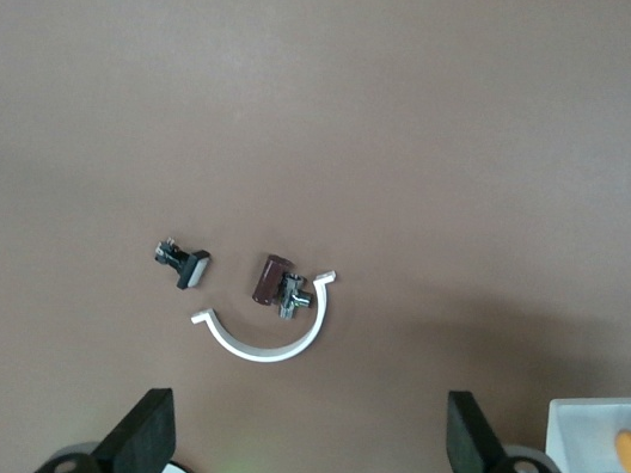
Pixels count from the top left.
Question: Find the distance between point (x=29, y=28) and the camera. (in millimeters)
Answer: 586 millimeters.

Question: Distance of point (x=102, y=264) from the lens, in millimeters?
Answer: 638 millimeters.

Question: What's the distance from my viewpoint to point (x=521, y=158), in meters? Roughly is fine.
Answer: 0.56 meters.

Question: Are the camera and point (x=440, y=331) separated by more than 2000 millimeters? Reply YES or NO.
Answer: NO.

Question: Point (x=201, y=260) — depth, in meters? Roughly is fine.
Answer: 0.60 meters.

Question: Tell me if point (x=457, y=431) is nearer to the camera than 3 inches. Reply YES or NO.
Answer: NO.

